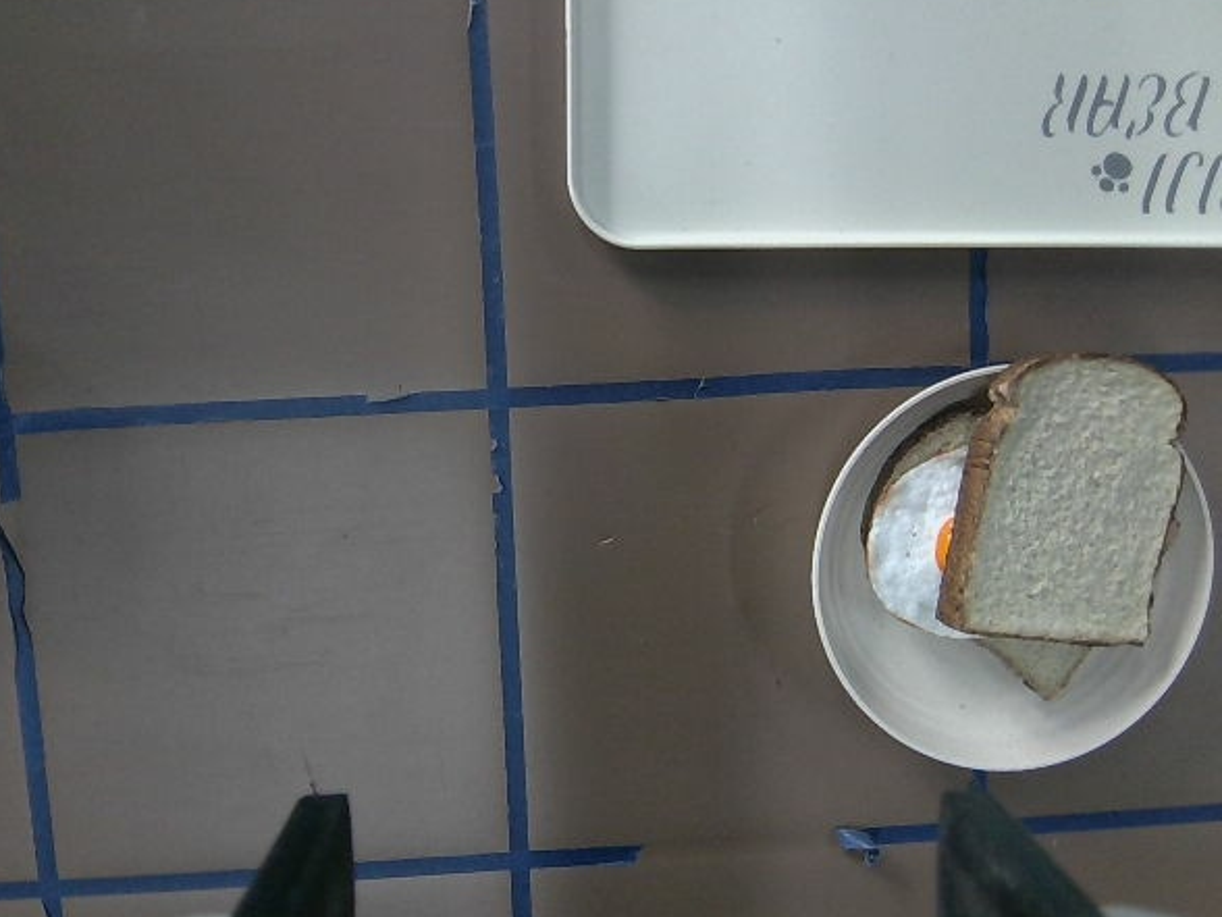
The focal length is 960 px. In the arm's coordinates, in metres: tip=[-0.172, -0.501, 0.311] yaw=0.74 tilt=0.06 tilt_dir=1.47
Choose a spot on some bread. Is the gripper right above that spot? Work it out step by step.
Bread: pixel (1071, 473)
Spot straight below the gripper: (562, 540)
Error right in the image ≈ 0.236 m
Error up in the image ≈ 0.033 m
Image right, in the arm's axes = (cos(yaw), sin(yaw)) = (cos(0.74), sin(0.74)) = (0.738, 0.674)
Image up, in the arm's axes = (-sin(yaw), cos(yaw)) = (-0.674, 0.738)
Move = error right × image right + error up × image up = 0.236 × (0.738, 0.674) + 0.033 × (-0.674, 0.738) = (0.152, 0.183) m
New position = tip + move = (-0.172, -0.501) + (0.152, 0.183) = (-0.020, -0.318) m
Distance to move = √(0.152² + 0.183²) = 0.238 m
Lined up (within 0.02 m)? 0.238 ≥ 0.02, so no
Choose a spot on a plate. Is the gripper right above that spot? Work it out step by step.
Plate: pixel (946, 697)
Spot straight below the gripper: (562, 540)
Error right in the image ≈ 0.196 m
Error up in the image ≈ -0.085 m
Image right, in the arm's axes = (cos(yaw), sin(yaw)) = (cos(0.74), sin(0.74)) = (0.738, 0.674)
Image up, in the arm's axes = (-sin(yaw), cos(yaw)) = (-0.674, 0.738)
Move = error right × image right + error up × image up = 0.196 × (0.738, 0.674) + (-0.085) × (-0.674, 0.738) = (0.202, 0.069) m
New position = tip + move = (-0.172, -0.501) + (0.202, 0.069) = (0.030, -0.432) m
Distance to move = √(0.202² + 0.069²) = 0.213 m
Lined up (within 0.02 m)? 0.213 ≥ 0.02, so no
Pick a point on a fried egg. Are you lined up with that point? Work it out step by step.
Fried egg: pixel (911, 535)
Spot straight below the gripper: (562, 540)
Error right in the image ≈ 0.168 m
Error up in the image ≈ 0.003 m
Image right, in the arm's axes = (cos(yaw), sin(yaw)) = (cos(0.74), sin(0.74)) = (0.738, 0.674)
Image up, in the arm's axes = (-sin(yaw), cos(yaw)) = (-0.674, 0.738)
Move = error right × image right + error up × image up = 0.168 × (0.738, 0.674) + 0.003 × (-0.674, 0.738) = (0.122, 0.115) m
New position = tip + move = (-0.172, -0.501) + (0.122, 0.115) = (-0.050, -0.386) m
Distance to move = √(0.122² + 0.115²) = 0.168 m
Lined up (within 0.02 m)? 0.168 ≥ 0.02, so no
